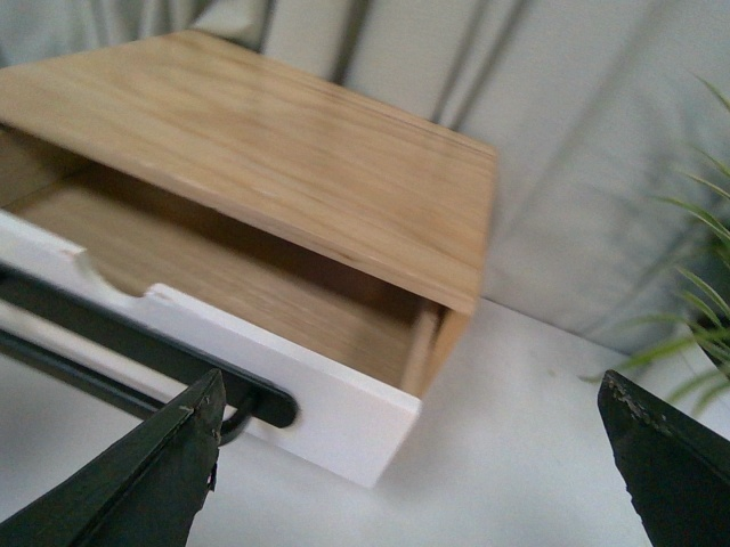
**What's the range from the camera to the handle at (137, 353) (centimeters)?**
Somewhere near 23.7 cm.

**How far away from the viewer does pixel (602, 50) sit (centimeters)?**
Its depth is about 40.6 cm.

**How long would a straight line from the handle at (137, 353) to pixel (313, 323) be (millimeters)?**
Just about 126 mm.

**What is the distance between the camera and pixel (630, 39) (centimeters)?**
I'd say 39.7 cm.

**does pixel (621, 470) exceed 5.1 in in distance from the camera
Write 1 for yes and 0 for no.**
0

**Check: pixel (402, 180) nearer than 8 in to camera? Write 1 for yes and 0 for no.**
0

